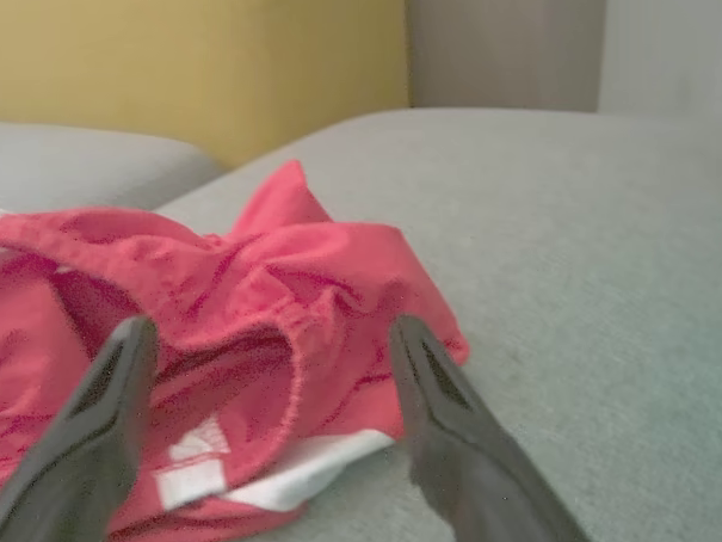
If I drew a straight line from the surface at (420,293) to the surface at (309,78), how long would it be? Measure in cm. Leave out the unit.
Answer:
58.3
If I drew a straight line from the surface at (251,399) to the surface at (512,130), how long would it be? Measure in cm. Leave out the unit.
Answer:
37.7
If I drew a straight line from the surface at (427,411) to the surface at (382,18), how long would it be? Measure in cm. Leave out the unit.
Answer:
79.8
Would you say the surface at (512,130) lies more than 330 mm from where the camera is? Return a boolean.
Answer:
true
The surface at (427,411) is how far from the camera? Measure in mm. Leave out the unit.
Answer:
85
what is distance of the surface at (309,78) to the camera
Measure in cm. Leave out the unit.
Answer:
72.2
